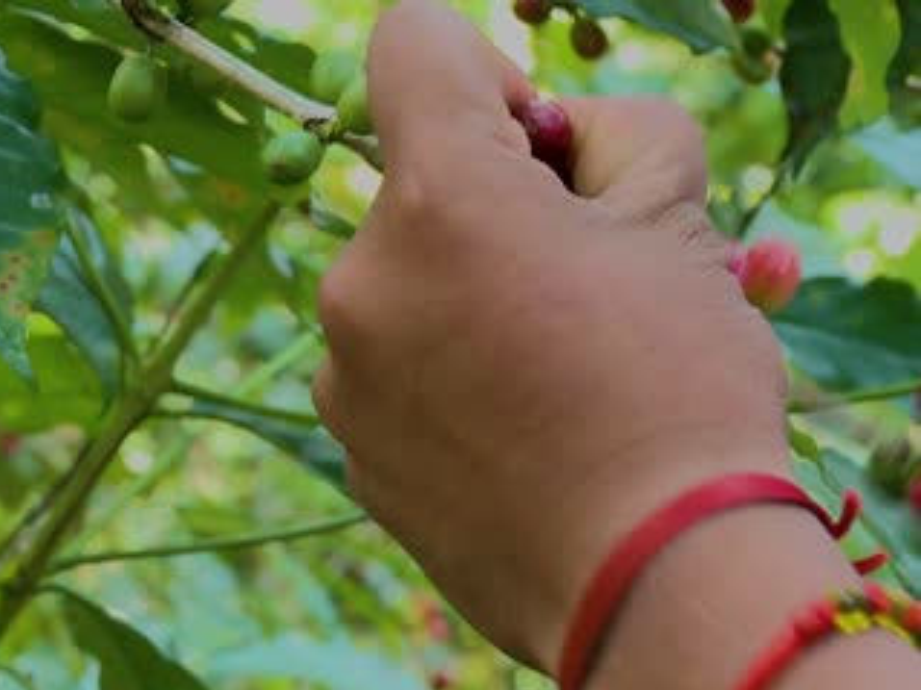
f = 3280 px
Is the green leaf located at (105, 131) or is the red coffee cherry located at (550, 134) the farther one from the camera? the green leaf
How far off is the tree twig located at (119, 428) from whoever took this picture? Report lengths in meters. 0.839m
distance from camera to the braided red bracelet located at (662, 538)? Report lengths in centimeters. 57.6cm
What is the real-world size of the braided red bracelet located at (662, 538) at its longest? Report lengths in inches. 2.3in
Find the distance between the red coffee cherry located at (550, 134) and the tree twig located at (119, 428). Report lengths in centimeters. 22.8cm
